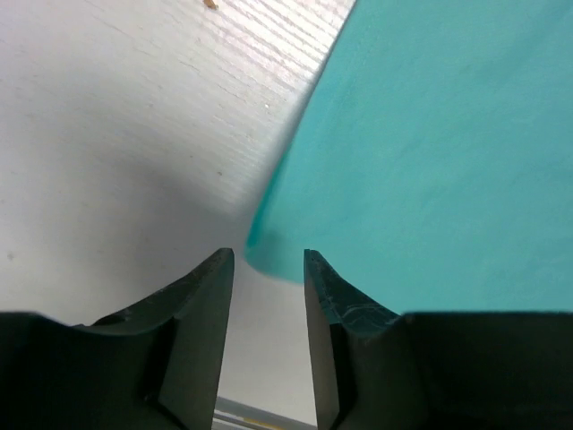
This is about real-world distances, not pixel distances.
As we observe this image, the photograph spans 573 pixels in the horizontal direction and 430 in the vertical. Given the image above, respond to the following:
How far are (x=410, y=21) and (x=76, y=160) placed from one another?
0.182m

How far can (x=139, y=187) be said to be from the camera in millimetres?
183

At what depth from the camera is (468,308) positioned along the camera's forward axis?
0.795ft

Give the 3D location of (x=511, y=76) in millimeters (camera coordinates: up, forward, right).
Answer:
(78, 192, 128)

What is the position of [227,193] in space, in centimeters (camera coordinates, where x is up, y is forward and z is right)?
(1.4, 19.1, -2.8)

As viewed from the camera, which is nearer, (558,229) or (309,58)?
(309,58)

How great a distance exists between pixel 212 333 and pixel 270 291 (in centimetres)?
10.9

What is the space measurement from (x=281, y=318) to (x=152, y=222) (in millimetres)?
99

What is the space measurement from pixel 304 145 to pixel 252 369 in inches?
5.93

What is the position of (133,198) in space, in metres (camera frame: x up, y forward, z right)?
(0.011, 0.185, -0.077)

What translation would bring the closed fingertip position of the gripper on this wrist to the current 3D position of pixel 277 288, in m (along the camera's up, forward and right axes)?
(-0.026, 0.066, 0.004)

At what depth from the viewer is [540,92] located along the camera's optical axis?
197 millimetres

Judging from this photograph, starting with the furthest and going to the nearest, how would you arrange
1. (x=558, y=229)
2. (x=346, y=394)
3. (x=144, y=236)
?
(x=558, y=229) > (x=144, y=236) > (x=346, y=394)

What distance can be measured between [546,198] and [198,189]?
0.709 ft

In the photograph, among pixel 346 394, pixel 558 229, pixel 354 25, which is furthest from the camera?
pixel 558 229

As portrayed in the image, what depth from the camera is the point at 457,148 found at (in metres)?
0.201

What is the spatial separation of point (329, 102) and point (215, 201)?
80 mm

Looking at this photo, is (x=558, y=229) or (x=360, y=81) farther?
(x=558, y=229)

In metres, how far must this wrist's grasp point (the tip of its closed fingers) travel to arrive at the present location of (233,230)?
0.055

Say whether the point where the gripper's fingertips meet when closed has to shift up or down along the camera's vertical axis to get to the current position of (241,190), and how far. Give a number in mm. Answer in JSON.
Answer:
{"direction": "up", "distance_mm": 32}

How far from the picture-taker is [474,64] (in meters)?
0.187

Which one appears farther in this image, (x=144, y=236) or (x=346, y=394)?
(x=144, y=236)

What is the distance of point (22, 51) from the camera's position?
0.512ft

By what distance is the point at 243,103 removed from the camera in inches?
6.96

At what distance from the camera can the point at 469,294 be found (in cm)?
23.8

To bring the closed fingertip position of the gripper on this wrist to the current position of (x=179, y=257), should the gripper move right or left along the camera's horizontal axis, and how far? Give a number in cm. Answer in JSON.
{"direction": "left", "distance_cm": 5.2}

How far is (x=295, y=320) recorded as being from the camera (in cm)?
22.5
